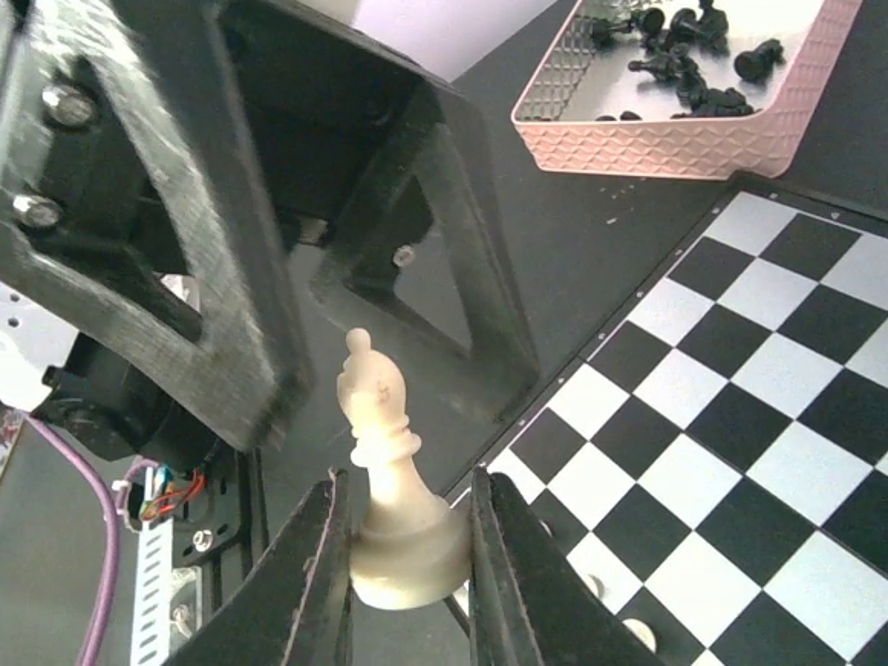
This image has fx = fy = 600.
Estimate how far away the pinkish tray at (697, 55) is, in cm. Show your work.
True size: about 18.5 cm
Edge pixels: (545, 55), (838, 55)
Size in the image = 838 - 545 = 293 px
Distance = focal length * true size / size in the image = 600 * 18.5 / 293 = 37.9 cm
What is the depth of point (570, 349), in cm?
35.3
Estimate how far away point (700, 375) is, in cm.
28.8
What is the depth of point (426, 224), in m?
0.155
